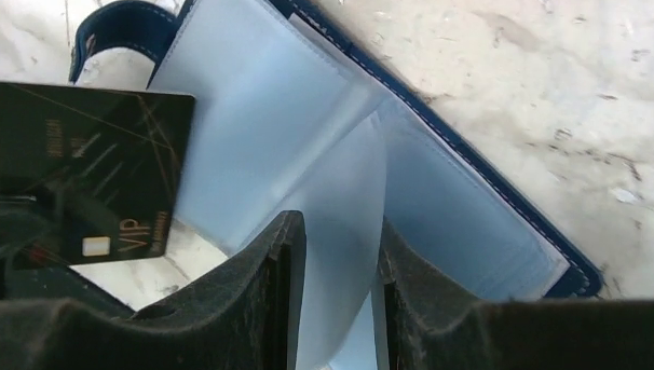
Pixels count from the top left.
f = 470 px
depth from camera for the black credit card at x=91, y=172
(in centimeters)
15.5 cm
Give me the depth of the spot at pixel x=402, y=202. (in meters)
0.146 m
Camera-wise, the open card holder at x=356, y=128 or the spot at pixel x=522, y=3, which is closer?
the spot at pixel x=522, y=3
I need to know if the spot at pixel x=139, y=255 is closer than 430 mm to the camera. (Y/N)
Y
